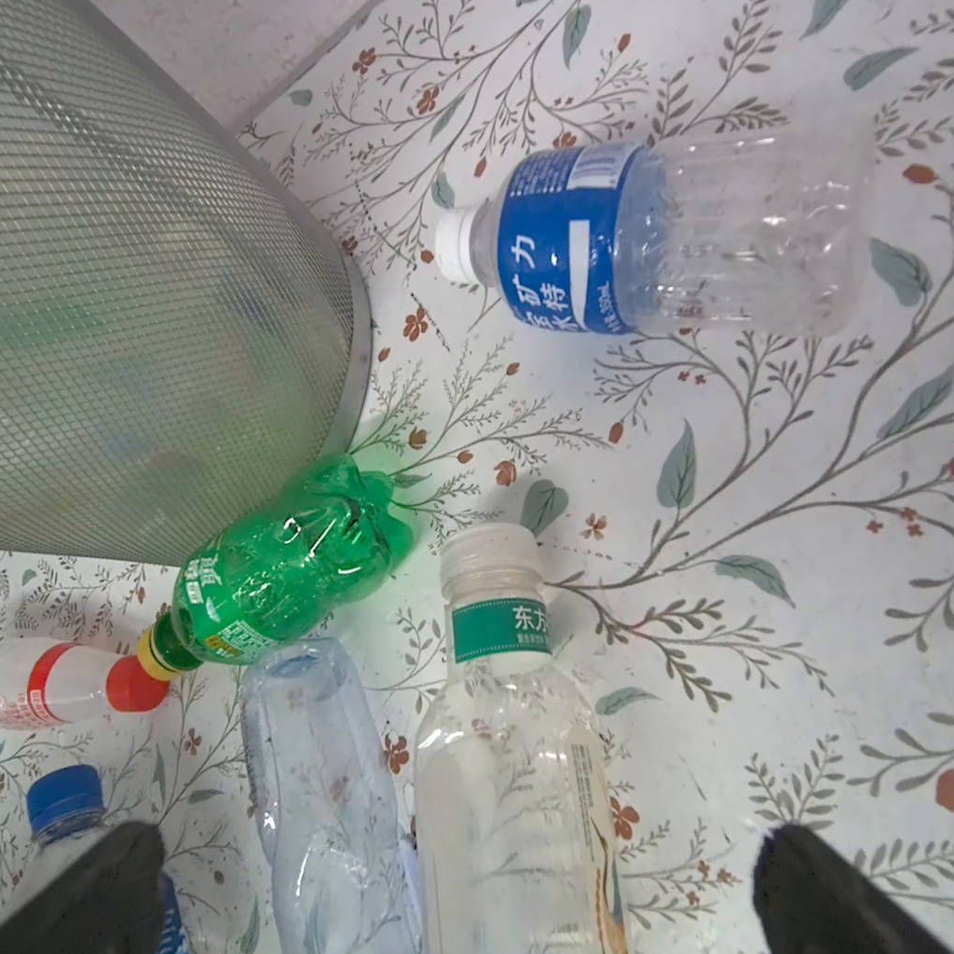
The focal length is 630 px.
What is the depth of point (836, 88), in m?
0.242
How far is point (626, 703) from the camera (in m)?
0.237
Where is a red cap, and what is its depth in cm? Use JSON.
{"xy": [132, 688], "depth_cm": 36.4}
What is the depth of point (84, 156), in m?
0.209
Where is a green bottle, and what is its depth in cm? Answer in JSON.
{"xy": [319, 549], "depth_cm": 27.6}
